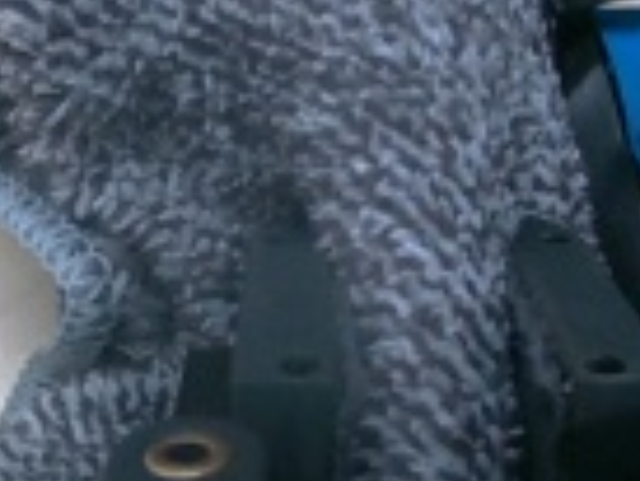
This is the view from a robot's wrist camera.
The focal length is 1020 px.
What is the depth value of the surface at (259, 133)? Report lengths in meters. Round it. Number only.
0.09
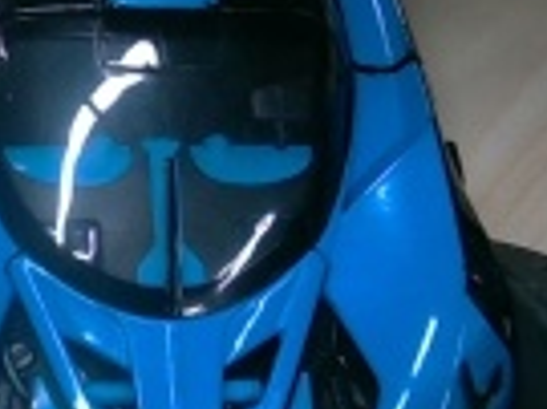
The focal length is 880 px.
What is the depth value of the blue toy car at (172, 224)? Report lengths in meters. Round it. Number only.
0.08
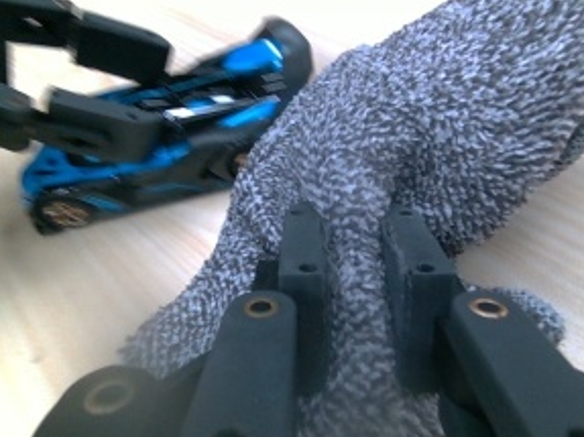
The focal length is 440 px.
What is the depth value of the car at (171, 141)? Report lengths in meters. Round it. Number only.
0.18
